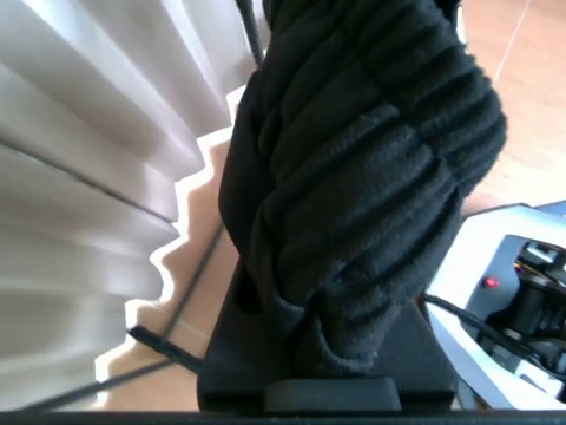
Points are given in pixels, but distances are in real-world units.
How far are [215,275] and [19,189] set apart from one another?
0.703 m

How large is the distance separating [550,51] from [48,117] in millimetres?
1556

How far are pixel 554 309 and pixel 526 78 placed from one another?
821mm

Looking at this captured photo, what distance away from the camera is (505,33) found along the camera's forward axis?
1382 mm

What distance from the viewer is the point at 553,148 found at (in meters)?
1.258

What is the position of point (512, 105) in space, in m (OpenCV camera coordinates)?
(0.778, -0.363, 1.307)

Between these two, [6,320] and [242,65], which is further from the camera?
[242,65]

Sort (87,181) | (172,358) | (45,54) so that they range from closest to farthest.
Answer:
(45,54), (87,181), (172,358)

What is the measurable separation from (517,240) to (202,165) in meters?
0.981

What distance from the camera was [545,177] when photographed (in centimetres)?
123.9

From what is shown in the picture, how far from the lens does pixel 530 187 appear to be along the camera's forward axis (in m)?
1.239

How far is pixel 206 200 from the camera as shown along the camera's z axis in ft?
4.461

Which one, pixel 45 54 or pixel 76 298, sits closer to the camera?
pixel 45 54

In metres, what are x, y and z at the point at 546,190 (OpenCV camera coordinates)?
(0.841, -0.070, 1.230)

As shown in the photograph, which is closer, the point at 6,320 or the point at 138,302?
the point at 6,320

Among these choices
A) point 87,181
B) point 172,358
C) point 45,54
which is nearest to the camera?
point 45,54

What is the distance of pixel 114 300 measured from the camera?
1.160 meters

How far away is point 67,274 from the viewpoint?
891mm

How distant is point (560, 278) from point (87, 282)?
4.077ft

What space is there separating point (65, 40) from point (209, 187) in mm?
758

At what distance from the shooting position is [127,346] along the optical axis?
1.273 m

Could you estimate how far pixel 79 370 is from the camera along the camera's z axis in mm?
1137

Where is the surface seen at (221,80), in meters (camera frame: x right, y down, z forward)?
(-0.201, -0.428, 1.244)
